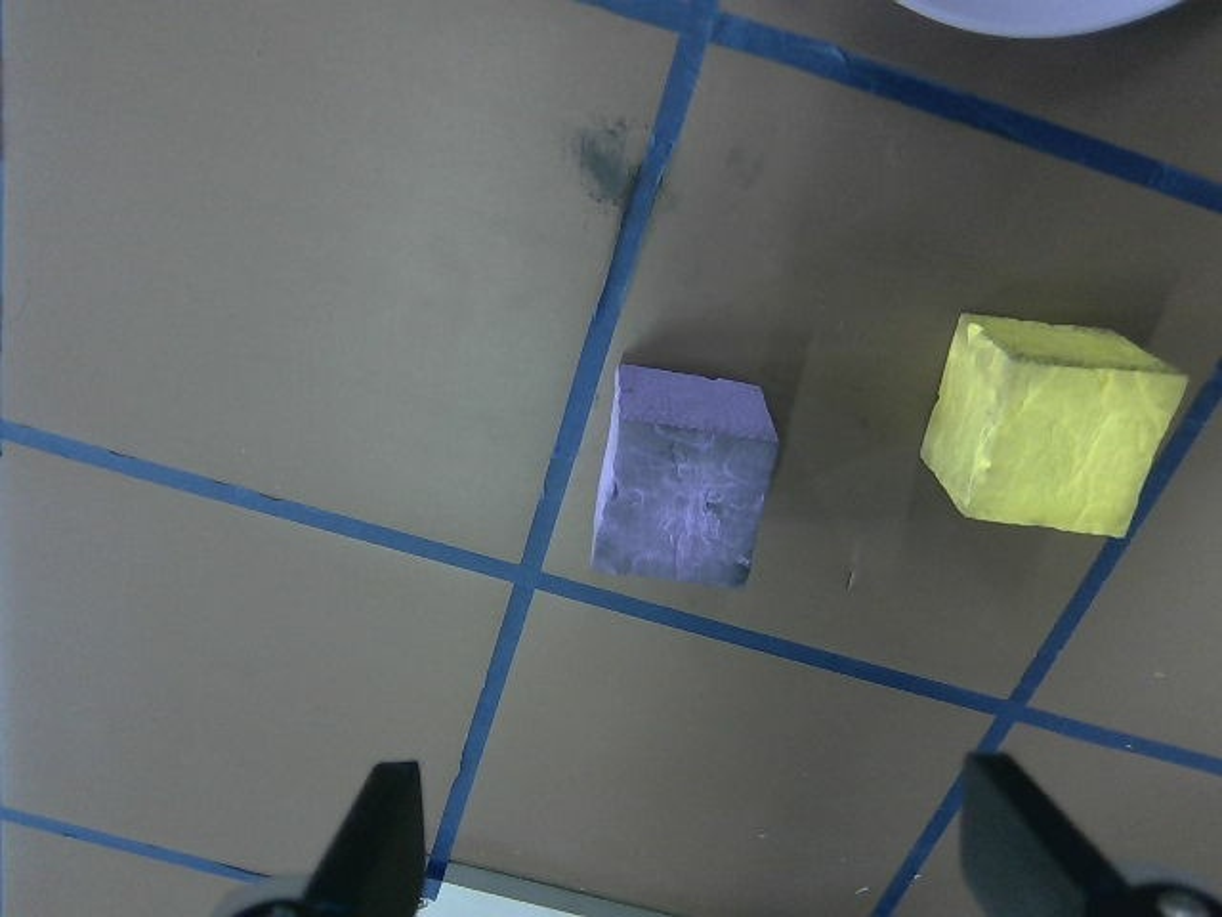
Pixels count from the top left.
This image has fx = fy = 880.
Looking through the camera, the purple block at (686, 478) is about 31.4 cm away.
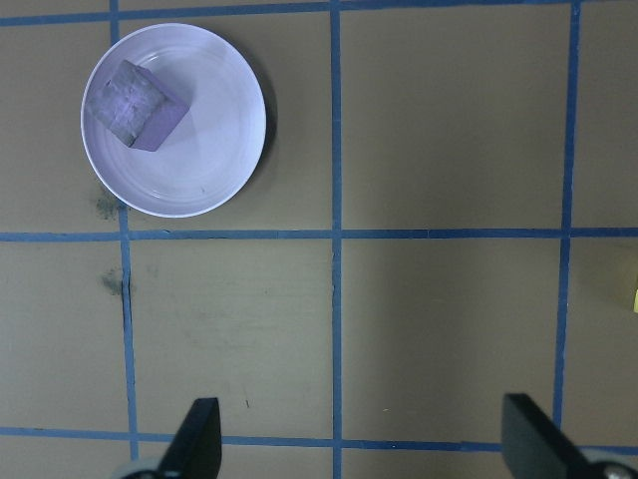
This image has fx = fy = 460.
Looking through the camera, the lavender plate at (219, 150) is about 50.1 cm away.
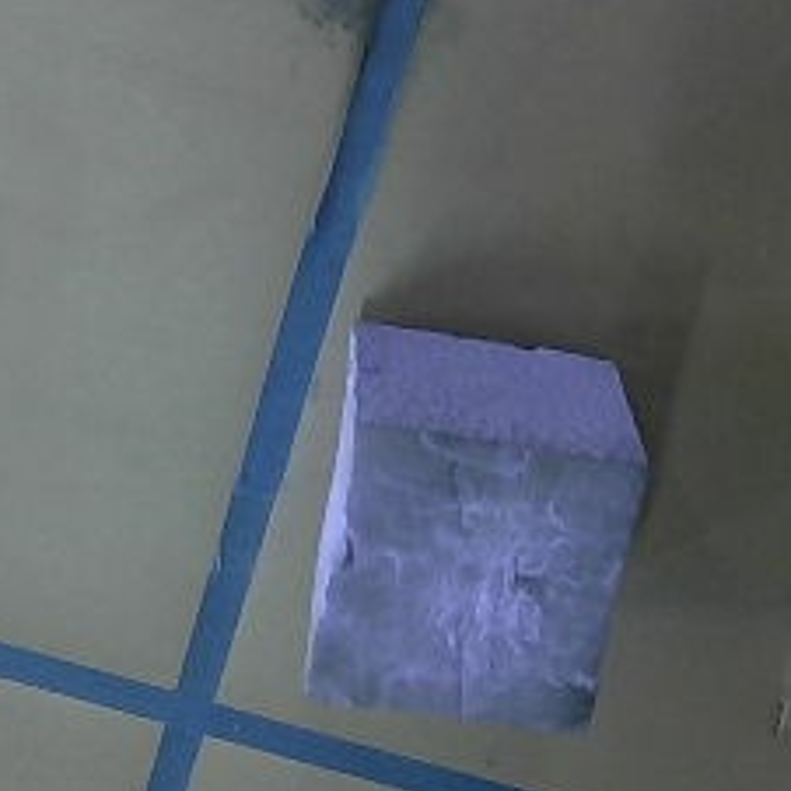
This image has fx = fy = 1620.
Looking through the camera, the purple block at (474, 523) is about 31.3 cm away.
